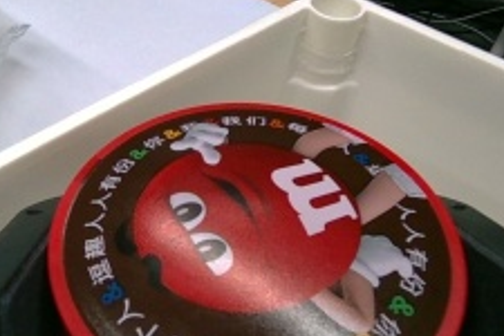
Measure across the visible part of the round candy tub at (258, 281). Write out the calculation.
Actual size ≈ 6.1 cm
Edges: (52, 281), (464, 281)
Apparent size = 464 - 52 = 412 px
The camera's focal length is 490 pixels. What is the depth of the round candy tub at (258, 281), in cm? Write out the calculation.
Distance = focal length · actual size / apparent size = 490 · 6.1 / 412 = 7.3 cm
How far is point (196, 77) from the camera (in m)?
0.130
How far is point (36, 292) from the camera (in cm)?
7.6
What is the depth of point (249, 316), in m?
0.068
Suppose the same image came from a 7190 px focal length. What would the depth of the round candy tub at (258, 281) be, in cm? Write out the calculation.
Distance = focal length · actual size / apparent size = 7190 · 6.1 / 412 = 106.5 cm
